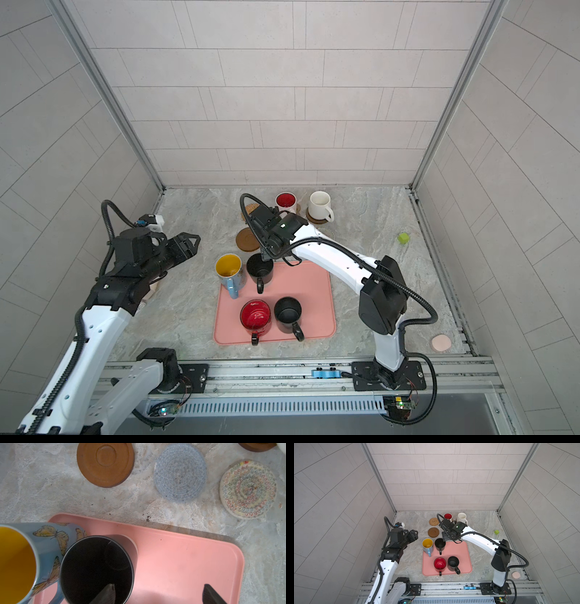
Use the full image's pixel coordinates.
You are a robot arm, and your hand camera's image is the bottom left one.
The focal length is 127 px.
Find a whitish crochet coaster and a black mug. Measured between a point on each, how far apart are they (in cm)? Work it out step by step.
Whitish crochet coaster: pixel (247, 489), depth ~ 24.6 cm
Black mug: pixel (90, 564), depth ~ 20.2 cm
Gap across the image ~ 30.6 cm
Depth gap = 24.6 - 20.2 = 4.4 cm
Total distance = sqrt(gap across the image**2 + depth gap**2) = sqrt(30.6**2 + 4.4**2) = 30.9 cm
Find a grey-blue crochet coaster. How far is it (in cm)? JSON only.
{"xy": [180, 472], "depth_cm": 24.6}
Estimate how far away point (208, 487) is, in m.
0.253
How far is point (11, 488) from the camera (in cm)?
25.6
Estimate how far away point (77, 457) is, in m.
0.244
